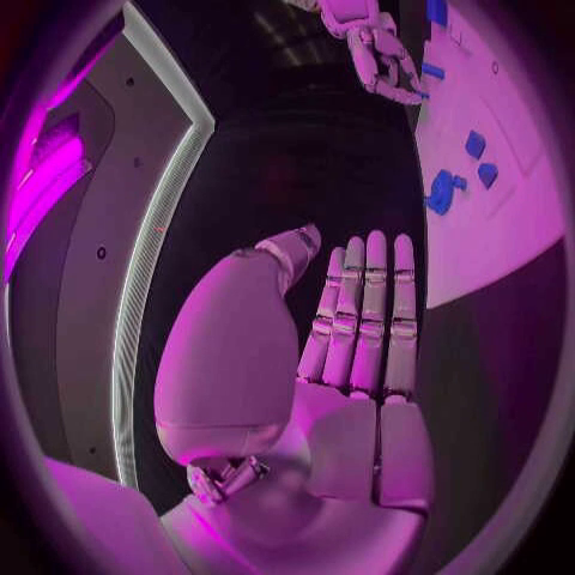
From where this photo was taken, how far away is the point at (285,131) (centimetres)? 91.7 cm
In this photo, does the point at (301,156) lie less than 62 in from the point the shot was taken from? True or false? True
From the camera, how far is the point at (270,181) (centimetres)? 87.8 cm
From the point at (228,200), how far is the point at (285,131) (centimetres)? 55.0 cm
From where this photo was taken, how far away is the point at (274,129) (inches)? 37.7 in
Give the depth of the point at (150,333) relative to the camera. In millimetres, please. 1108 mm
